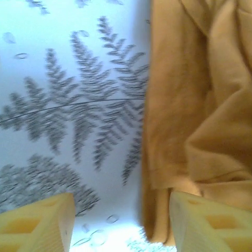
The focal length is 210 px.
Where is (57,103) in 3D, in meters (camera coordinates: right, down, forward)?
(-0.040, -0.013, 0.118)

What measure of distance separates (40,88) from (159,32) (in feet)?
0.255

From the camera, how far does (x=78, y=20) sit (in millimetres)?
122

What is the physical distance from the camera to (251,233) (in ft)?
0.196

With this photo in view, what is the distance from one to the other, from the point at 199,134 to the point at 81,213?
0.080 meters

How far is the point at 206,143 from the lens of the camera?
0.108 m

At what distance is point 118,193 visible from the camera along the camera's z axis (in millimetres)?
122

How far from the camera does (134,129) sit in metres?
0.125

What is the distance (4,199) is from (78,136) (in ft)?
0.176

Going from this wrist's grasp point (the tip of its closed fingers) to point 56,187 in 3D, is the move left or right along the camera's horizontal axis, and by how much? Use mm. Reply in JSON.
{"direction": "left", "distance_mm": 38}

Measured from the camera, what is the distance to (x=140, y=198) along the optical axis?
12.4cm

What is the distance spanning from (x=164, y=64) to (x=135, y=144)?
1.99 inches

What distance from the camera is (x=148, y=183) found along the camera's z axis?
0.122 m

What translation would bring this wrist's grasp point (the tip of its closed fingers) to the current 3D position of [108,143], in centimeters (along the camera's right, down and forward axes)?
(-0.8, -2.4, 2.8)

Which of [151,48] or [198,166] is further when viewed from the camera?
[151,48]

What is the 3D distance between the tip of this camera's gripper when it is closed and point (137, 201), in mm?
33

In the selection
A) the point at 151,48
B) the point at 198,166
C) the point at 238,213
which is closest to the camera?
the point at 238,213

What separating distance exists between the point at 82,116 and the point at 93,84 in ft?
0.067

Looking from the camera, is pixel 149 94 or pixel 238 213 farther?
pixel 149 94

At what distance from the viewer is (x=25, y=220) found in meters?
0.071

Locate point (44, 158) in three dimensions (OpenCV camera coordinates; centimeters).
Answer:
(-4.7, 1.9, 11.5)

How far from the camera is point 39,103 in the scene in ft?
0.381

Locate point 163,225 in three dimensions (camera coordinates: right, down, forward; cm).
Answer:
(2.2, 5.9, 12.0)

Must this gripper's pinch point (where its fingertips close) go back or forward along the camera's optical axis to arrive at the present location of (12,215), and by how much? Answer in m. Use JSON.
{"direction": "back", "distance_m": 0.024}

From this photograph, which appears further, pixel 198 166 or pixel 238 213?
pixel 198 166

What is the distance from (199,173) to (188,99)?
4.1 cm

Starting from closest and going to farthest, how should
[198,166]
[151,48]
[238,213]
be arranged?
1. [238,213]
2. [198,166]
3. [151,48]
